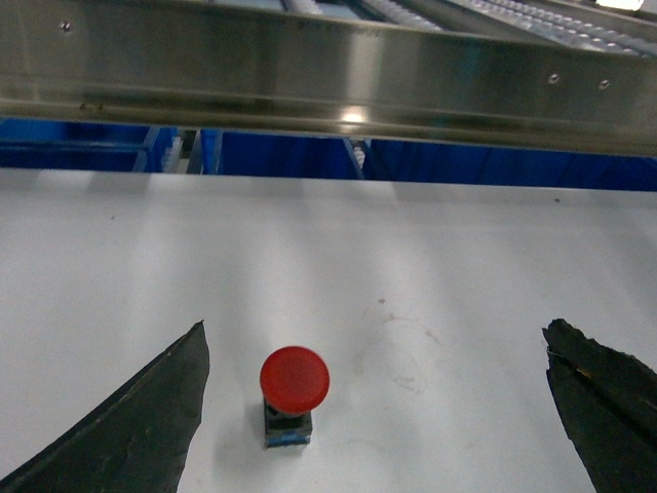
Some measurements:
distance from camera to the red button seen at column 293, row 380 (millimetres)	224
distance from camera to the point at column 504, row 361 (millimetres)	346
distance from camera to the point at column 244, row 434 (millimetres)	272
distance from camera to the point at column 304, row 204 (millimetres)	441
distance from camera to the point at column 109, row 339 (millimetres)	304
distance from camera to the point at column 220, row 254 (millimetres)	376
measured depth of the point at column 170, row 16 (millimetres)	307
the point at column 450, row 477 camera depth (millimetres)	275
